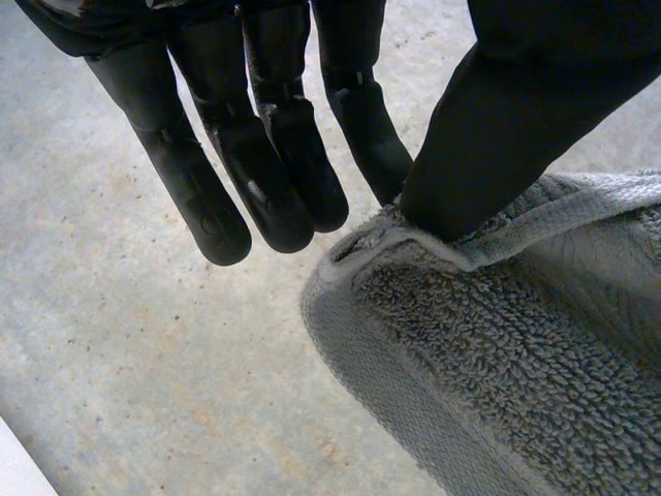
Q: does the spot at pixel 383,41 exceed 500 mm in distance from the camera
Write 1 for yes and 0 for no.
A: 1
Q: the depth at the spot at pixel 58,227?
A: ~776 mm
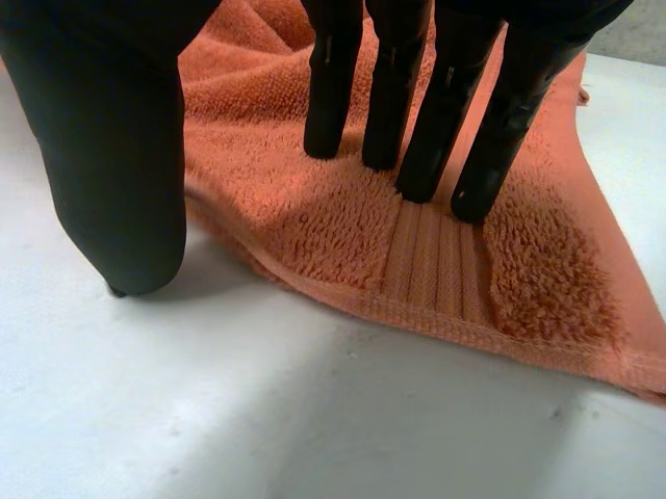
Q: does the spot at pixel 619,101 exceed 100 mm in distance from the camera
Write 1 for yes and 0 for no.
A: 1
Q: the depth at the spot at pixel 650,121?
A: ~259 mm
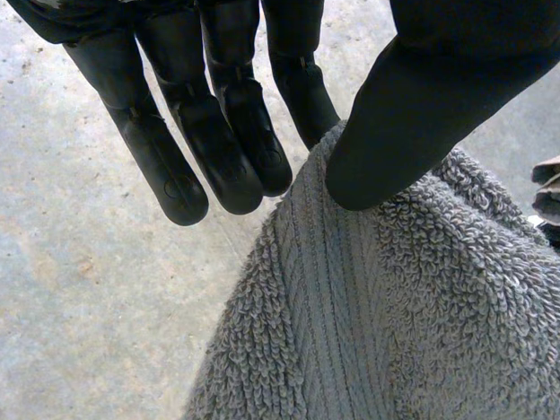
Q: does the spot at pixel 66,400 exceed 300 mm in distance from the camera
Write 1 for yes and 0 for no.
A: 1
Q: the depth at the spot at pixel 25,343?
A: ~553 mm
